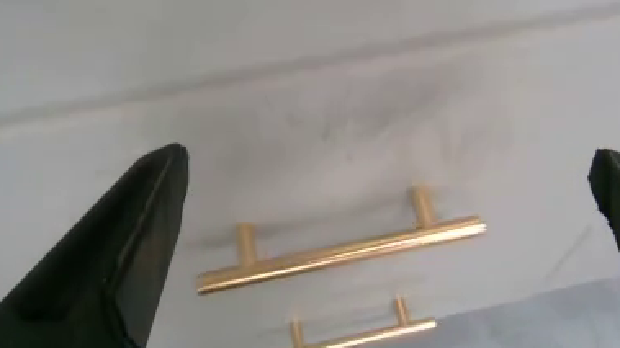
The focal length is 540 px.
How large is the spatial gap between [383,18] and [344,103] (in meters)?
0.056

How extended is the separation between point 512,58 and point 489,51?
0.018 meters

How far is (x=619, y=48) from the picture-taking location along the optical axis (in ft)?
0.937

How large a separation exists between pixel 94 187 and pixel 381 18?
16.9 centimetres

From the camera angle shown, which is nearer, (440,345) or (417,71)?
(417,71)

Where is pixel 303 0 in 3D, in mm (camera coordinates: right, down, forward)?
(-2, -69, 214)

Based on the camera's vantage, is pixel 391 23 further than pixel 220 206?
No

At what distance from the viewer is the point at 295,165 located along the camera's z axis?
1.026 feet

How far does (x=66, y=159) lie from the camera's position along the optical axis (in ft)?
0.863

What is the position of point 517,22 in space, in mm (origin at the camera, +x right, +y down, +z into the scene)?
(100, -73, 251)

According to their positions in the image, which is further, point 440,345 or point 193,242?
point 440,345

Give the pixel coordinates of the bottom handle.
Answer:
[352, 339]

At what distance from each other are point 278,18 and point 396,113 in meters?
0.099

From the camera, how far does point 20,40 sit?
202mm

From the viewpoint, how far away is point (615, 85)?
314 millimetres

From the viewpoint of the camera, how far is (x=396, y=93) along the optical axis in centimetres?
27.8

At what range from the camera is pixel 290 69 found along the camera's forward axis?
245 mm

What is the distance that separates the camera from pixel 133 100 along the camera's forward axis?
0.240 m
